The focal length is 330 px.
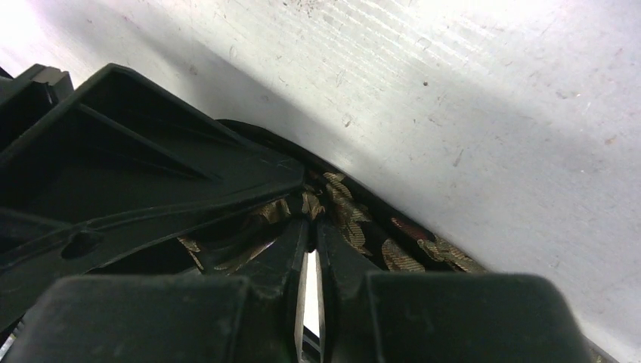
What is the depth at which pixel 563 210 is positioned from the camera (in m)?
0.091

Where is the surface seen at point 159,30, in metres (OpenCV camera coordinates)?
(-0.071, -0.068, 0.146)

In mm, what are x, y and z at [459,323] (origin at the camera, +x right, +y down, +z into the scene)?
(13, 13, 31)

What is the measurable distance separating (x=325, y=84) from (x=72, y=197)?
85 millimetres

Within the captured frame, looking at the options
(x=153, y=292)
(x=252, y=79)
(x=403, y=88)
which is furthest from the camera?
(x=252, y=79)

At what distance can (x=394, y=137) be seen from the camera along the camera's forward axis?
10.9 cm

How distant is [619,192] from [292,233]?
93mm

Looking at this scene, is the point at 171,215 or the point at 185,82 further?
the point at 185,82

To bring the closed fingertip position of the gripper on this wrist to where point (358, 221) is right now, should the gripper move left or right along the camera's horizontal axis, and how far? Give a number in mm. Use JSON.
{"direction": "right", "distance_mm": 19}

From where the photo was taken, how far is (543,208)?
94 mm

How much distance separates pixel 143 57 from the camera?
0.550ft

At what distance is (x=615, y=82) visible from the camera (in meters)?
0.068

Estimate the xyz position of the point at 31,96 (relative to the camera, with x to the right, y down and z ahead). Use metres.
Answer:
(-0.092, -0.027, 0.104)

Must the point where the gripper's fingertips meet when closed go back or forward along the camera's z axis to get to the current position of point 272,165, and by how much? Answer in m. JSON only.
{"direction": "back", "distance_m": 0.019}

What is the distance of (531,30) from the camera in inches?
2.78

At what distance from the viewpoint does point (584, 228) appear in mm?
90

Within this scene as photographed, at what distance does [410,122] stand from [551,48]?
0.040m

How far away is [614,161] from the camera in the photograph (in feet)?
0.251

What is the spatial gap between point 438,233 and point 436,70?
2.47 inches

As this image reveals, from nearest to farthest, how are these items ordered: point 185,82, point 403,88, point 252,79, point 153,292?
point 153,292 < point 403,88 < point 252,79 < point 185,82

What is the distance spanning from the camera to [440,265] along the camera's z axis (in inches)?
4.90

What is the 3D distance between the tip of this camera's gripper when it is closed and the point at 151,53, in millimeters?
115

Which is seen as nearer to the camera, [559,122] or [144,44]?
[559,122]

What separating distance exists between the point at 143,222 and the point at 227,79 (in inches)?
2.90

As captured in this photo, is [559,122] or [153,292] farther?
[559,122]

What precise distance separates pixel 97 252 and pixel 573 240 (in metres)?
0.132

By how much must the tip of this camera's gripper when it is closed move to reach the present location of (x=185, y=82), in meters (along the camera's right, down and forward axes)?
(-0.062, -0.067, 0.011)
